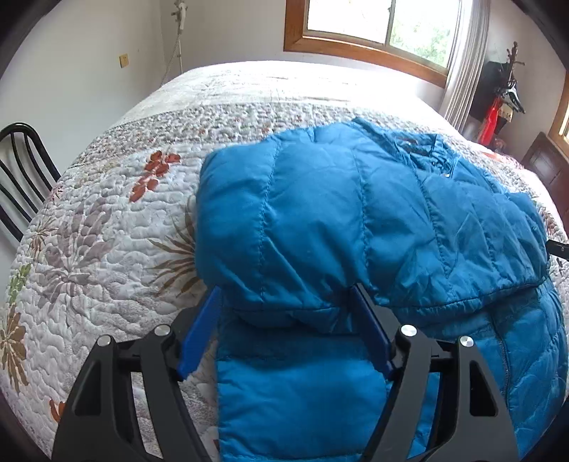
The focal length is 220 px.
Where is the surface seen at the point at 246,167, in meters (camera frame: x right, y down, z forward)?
(-0.028, -0.048, 0.152)

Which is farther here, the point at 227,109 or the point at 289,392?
the point at 227,109

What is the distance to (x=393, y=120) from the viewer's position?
360 mm

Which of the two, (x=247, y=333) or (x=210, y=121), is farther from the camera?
(x=210, y=121)

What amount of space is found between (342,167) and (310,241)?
0.071 metres

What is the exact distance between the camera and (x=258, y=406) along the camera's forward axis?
0.292 feet

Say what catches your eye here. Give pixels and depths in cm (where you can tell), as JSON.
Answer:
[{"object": "window", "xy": [384, 25]}, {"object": "blue quilted jacket", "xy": [355, 220], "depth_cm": 13.1}, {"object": "black chair", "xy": [21, 166]}]

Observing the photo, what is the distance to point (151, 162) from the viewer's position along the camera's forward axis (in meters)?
0.252

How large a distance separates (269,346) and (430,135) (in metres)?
0.407

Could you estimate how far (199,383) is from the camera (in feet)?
0.367

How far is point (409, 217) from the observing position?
13.6cm

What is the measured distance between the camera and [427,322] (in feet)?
0.367

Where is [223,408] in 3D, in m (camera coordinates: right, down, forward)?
(-0.034, 0.096, 0.087)

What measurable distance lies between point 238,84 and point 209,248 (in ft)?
1.819

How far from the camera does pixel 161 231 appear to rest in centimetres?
18.5

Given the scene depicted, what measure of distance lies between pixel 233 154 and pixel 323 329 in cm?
14.4

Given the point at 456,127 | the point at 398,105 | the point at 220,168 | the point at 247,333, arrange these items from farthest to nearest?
the point at 456,127 > the point at 398,105 > the point at 220,168 > the point at 247,333

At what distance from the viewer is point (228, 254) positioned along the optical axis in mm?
124
